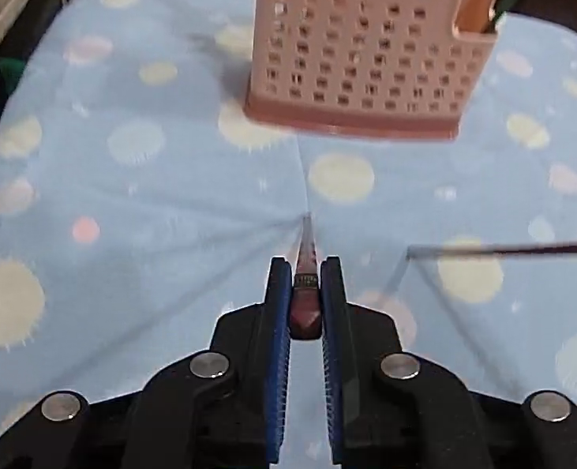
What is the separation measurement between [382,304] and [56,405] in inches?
10.17

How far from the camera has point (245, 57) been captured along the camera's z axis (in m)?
0.43

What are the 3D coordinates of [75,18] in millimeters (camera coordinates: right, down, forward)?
(-228, -216, 437)

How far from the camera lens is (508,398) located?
0.920 feet

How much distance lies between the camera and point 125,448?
2.82 inches

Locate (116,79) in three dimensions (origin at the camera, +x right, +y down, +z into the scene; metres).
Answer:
(-0.153, -0.132, 0.393)

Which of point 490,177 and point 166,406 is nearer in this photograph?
point 166,406

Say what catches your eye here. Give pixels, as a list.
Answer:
- dark red chopstick (306, 264)

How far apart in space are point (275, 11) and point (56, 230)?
0.21 metres

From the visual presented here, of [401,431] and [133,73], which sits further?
[133,73]

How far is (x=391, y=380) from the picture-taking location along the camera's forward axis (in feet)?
0.26

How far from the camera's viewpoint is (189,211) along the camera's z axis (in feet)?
1.09

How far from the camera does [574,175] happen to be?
393 mm

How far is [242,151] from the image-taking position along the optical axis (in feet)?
1.20

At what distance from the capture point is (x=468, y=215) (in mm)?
356

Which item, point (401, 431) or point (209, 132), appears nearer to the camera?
point (401, 431)

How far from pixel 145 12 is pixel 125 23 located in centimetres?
2.9

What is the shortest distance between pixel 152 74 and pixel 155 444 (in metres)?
0.39
